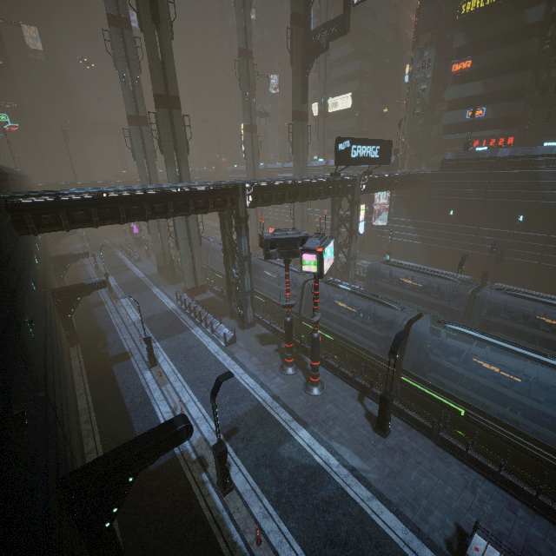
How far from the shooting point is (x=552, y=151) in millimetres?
26188

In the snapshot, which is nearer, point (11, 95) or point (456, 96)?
point (456, 96)

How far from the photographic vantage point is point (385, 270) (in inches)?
1442

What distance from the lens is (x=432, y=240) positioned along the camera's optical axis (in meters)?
36.1

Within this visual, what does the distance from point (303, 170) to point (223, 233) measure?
57.7 feet

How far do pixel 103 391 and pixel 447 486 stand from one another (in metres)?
19.3

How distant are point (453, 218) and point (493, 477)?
29510mm

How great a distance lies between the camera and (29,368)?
934 cm

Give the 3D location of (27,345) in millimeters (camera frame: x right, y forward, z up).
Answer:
(-8994, 9977, -2416)

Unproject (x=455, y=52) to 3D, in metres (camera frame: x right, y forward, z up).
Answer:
(25.16, 39.38, 31.93)

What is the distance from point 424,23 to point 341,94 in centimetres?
1581

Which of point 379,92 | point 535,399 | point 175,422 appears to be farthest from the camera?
point 379,92

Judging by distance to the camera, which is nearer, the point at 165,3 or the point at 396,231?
the point at 165,3

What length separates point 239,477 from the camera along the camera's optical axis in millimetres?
12453

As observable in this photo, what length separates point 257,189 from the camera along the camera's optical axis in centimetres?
2034

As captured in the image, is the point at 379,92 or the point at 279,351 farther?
the point at 379,92

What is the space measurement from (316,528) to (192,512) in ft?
16.3

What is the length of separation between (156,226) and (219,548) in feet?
111

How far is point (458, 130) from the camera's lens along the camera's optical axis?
39.2 m

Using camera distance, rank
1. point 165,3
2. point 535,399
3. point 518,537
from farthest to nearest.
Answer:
point 165,3 → point 535,399 → point 518,537

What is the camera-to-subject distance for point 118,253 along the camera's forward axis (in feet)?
163

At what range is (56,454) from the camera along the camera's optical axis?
8438 mm

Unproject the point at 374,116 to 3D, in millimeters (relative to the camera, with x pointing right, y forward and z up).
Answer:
(19458, 55844, 32372)
